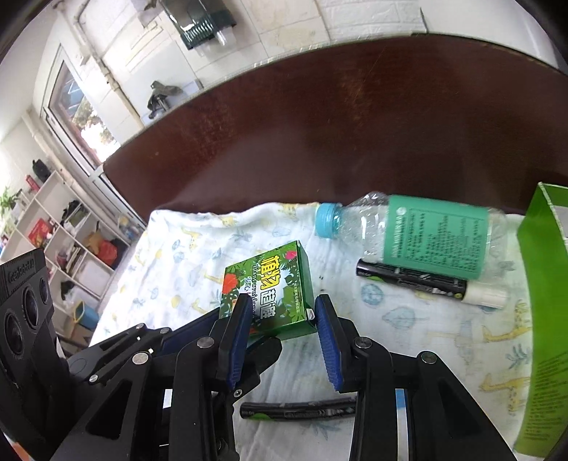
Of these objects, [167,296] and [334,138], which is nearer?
[334,138]

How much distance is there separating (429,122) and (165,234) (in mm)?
395

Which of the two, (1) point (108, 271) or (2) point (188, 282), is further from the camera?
(1) point (108, 271)

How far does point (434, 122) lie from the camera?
117 millimetres

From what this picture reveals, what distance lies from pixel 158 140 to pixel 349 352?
0.898ft

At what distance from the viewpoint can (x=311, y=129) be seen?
16.1 centimetres

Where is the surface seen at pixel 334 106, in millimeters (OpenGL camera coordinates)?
(36, 89, -140)

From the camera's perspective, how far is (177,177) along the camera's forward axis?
26.2 centimetres

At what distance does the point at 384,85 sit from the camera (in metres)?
0.114

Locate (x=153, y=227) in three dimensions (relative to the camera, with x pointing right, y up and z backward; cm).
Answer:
(-24.5, 0.9, -37.0)

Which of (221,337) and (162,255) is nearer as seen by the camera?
(221,337)

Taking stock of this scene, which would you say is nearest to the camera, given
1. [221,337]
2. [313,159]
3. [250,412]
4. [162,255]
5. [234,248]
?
[221,337]

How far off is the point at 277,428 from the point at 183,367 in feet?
0.398

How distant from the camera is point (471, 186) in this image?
0.450ft

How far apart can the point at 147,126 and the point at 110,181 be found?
0.727 ft

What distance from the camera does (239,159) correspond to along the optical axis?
0.210 m

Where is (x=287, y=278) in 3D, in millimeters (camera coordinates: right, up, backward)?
(2, -27, -124)

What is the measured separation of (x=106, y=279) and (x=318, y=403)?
234.0 cm

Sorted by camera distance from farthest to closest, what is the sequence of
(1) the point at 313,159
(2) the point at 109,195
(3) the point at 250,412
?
(2) the point at 109,195 → (1) the point at 313,159 → (3) the point at 250,412

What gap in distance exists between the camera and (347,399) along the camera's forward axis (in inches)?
4.42

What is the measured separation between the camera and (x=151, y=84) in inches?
25.13

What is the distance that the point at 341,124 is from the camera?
5.89 inches

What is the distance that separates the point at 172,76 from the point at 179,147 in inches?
27.11
